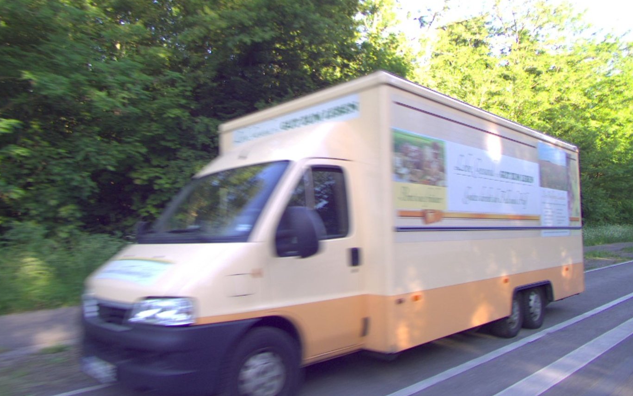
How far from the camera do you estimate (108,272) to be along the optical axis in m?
3.63

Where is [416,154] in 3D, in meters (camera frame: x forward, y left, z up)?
(4.45, -0.92, 0.39)

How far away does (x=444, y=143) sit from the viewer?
191 inches

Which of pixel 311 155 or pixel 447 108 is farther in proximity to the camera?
pixel 447 108

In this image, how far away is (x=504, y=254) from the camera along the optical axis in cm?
576

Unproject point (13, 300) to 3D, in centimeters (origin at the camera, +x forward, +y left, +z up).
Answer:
(684, 485, -157)

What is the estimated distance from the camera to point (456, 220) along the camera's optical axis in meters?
4.94

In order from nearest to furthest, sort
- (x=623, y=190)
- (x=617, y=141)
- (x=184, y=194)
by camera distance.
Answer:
(x=184, y=194)
(x=617, y=141)
(x=623, y=190)

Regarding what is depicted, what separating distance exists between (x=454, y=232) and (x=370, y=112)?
157 cm

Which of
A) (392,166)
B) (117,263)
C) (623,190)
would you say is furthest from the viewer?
(623,190)

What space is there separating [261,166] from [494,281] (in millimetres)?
3156

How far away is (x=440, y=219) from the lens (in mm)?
4697

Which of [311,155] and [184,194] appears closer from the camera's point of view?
[311,155]

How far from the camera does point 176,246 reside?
348 centimetres

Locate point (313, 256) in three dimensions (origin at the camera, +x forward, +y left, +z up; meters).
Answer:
(3.75, 0.03, -0.46)

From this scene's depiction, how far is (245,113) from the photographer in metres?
5.55

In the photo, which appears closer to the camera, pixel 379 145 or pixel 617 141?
pixel 379 145

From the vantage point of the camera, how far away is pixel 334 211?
4630mm

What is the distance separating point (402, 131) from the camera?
433 cm

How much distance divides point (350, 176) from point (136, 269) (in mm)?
2036

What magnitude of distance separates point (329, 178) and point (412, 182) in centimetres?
82

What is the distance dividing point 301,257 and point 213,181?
2.07 m

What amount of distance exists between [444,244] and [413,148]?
1.00 m
